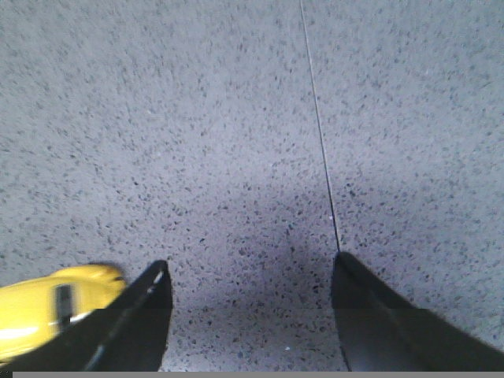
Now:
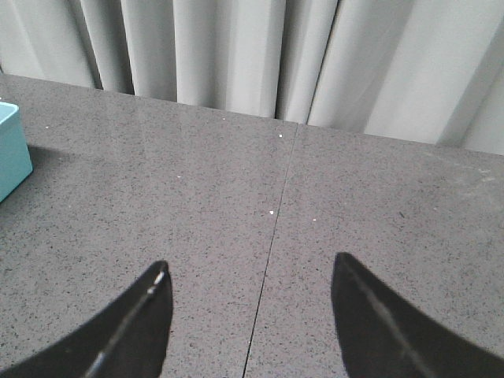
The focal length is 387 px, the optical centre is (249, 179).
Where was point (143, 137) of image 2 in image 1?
hidden
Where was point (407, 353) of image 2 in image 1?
on the gripper
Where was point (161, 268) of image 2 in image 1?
on the gripper
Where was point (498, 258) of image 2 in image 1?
out of view
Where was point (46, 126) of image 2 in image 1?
hidden
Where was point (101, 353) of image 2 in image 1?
on the gripper
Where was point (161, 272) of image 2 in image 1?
on the gripper
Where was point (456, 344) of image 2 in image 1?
on the gripper
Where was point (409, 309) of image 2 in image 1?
on the gripper
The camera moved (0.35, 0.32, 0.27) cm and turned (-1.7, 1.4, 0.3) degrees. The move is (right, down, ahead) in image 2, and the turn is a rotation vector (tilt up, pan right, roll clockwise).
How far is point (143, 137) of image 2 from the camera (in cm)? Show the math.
Match in image 1: hidden, so can't triangulate
Depth ~ 64.1 cm
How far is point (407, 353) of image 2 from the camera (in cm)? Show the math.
Match in image 1: it moves with the camera, so can't triangulate
Depth ~ 6.6 cm
